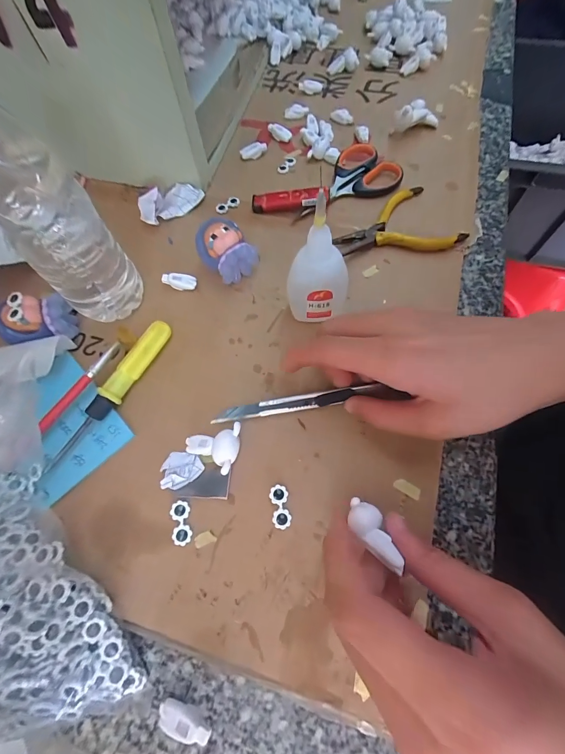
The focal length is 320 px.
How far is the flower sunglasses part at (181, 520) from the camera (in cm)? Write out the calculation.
Endpoints: (178, 500), (183, 547)
True span ≈ 3.0 cm
Span in pixels = sqrt((183 - 178)^2 + (547 - 500)^2) = 47 px
Depth = focal length * true span / span in pixels = 320 * 3.0 / 47 = 20.4 cm
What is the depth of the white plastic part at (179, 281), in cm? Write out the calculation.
Endpoints: (161, 278), (197, 285)
True span ≈ 3.2 cm
Span in pixels = sqrt((197 - 161)^2 + (285 - 278)^2) = 37 px
Depth = focal length * true span / span in pixels = 320 * 3.2 / 37 = 27.7 cm
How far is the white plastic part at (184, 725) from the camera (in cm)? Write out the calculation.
Endpoints: (158, 714), (211, 732)
True span ≈ 3.0 cm
Span in pixels = sqrt((211 - 158)^2 + (732 - 714)^2) = 56 px
Depth = focal length * true span / span in pixels = 320 * 3.0 / 56 = 17.1 cm
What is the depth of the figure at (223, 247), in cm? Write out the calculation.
Endpoints: (205, 222), (249, 276)
True span ≈ 6.0 cm
Span in pixels = sqrt((249 - 205)^2 + (276 - 222)^2) = 70 px
Depth = focal length * true span / span in pixels = 320 * 6.0 / 70 = 27.4 cm
